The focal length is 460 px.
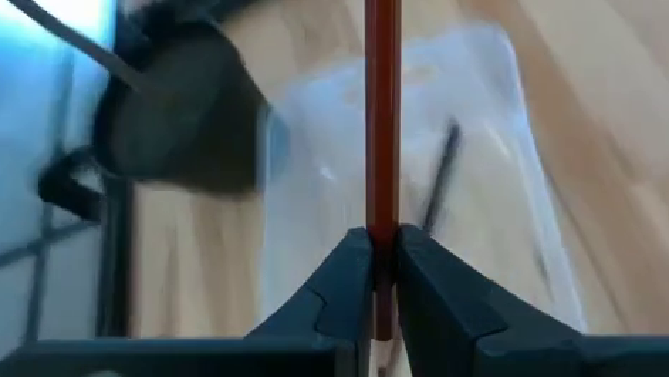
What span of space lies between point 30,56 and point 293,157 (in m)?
2.75

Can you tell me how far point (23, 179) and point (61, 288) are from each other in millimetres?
685

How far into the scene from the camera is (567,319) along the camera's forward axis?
0.767 feet

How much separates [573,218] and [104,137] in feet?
0.99

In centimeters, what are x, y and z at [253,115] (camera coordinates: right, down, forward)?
(-5.7, -5.1, 32.2)

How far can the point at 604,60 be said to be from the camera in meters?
0.27

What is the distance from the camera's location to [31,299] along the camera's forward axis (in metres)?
1.69

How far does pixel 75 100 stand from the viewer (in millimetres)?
2063

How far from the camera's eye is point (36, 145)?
2.08m

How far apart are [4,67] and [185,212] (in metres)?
2.88

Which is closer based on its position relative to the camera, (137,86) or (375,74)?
(375,74)

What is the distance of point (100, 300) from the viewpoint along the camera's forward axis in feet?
1.22

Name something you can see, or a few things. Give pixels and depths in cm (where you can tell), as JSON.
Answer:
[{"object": "red-brown pencil", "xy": [379, 76], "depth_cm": 8.8}, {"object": "clear bin", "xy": [503, 91]}]

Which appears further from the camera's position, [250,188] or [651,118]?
[250,188]

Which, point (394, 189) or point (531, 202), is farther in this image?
point (531, 202)

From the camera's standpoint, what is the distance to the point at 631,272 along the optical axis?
228mm

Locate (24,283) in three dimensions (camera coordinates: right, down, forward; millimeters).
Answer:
(-1168, 358, 1747)

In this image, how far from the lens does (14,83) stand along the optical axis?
2.42m
